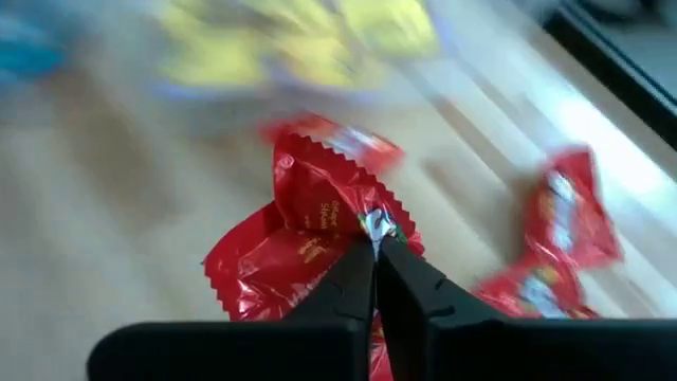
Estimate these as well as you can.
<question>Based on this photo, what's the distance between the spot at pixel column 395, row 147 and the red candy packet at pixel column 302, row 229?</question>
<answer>13.2cm</answer>
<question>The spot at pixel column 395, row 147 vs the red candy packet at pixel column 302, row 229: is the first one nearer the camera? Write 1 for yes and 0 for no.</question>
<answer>0</answer>
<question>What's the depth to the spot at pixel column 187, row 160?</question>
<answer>21.6cm</answer>
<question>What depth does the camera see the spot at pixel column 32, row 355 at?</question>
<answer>17.1cm</answer>
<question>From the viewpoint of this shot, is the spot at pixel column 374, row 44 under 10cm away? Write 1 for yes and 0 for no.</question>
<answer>0</answer>
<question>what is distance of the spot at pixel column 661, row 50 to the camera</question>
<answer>28.6cm</answer>
